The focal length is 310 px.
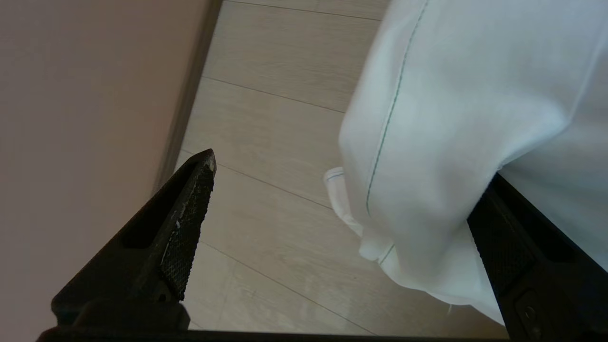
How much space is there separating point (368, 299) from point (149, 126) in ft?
2.020

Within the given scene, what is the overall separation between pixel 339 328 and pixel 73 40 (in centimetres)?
73.3

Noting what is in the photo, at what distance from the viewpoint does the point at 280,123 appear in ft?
2.223

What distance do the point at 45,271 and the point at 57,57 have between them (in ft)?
1.344

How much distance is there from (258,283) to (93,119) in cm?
48.8

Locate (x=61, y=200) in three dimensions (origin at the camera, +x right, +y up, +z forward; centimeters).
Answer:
(-47.2, -5.0, 59.1)

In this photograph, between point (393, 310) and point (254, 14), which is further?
point (254, 14)

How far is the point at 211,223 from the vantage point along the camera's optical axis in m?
0.749

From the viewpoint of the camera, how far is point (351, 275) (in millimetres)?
616

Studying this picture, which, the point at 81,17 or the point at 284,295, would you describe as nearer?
the point at 81,17

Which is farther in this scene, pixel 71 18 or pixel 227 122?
pixel 227 122

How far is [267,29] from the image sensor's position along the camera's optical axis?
0.702 m

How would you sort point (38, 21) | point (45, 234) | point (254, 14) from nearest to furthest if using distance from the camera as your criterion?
1. point (38, 21)
2. point (45, 234)
3. point (254, 14)

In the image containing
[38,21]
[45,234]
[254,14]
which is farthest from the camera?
[254,14]

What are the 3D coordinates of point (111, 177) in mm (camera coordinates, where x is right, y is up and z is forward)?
(-424, -7, 670)

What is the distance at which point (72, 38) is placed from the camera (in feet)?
1.730

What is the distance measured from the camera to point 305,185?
653 mm

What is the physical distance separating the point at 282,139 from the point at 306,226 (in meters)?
0.194

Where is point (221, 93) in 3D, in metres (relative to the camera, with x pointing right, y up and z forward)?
(-0.202, 0.194, 0.740)

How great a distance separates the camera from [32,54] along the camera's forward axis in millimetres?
487

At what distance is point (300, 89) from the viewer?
0.663 metres

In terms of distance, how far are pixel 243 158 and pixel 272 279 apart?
28.4 centimetres

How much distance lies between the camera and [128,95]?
652mm
